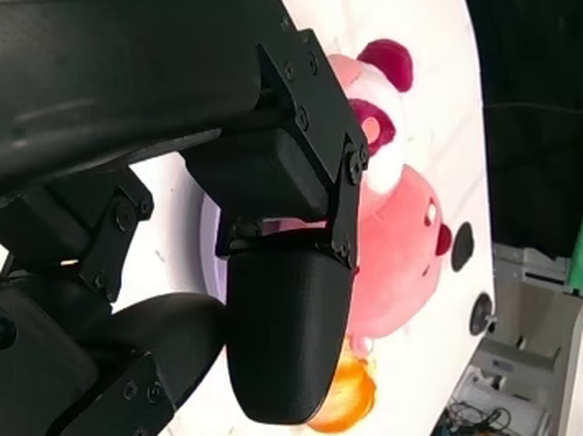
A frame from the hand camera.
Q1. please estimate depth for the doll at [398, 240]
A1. It's about 37.6 centimeters away.

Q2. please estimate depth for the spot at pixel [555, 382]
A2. It's about 132.2 centimeters away.

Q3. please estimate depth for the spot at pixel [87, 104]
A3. It's about 6.8 centimeters away.

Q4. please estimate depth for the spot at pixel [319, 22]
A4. It's about 43.4 centimeters away.

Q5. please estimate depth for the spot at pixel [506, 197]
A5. It's about 105.1 centimeters away.

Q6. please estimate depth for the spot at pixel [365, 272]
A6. It's about 36.9 centimeters away.

